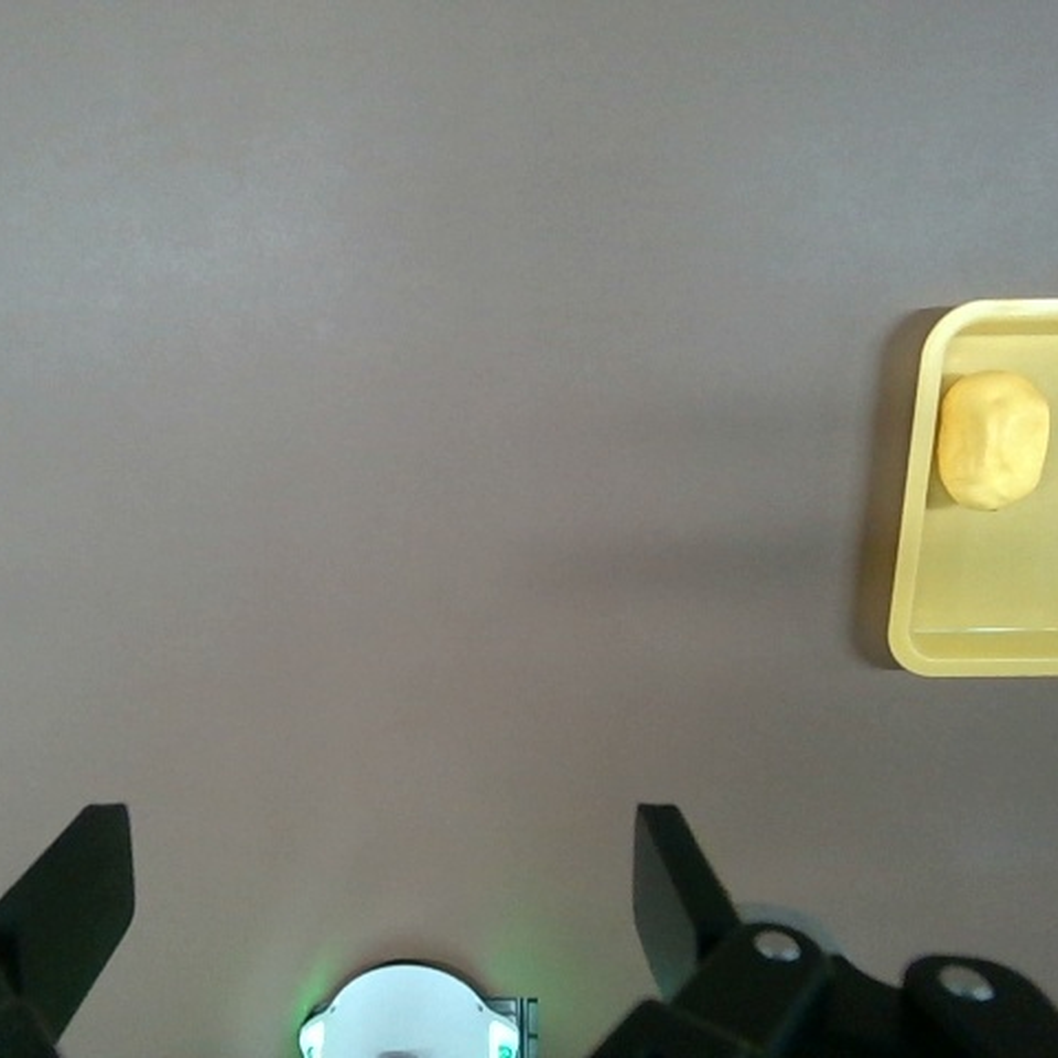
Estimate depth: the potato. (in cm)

55.1 cm.

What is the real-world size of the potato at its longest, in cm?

It comes to about 9.2 cm.

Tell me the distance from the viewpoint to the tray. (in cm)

The tray sits about 62.6 cm away.

